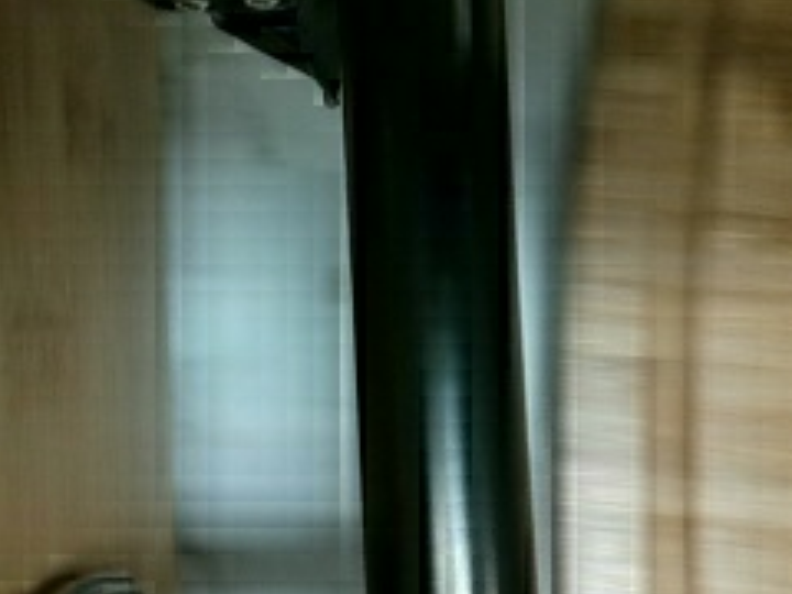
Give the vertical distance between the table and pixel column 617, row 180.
around 0.0 in

